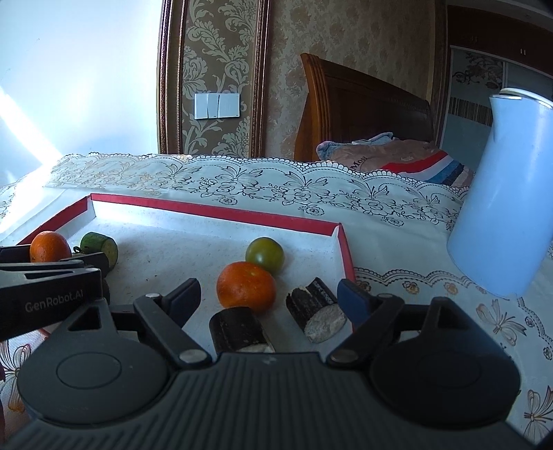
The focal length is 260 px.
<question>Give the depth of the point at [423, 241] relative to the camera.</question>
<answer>around 29.4 centimetres</answer>
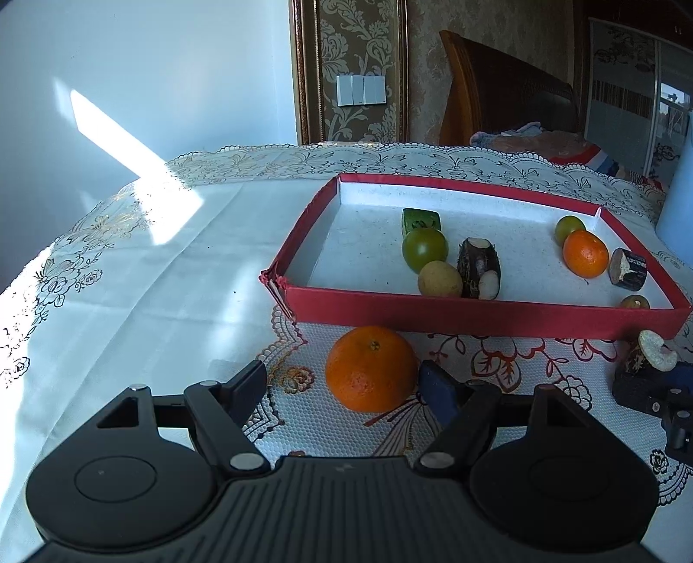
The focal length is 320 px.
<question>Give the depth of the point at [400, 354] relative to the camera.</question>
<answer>around 14.2 centimetres</answer>
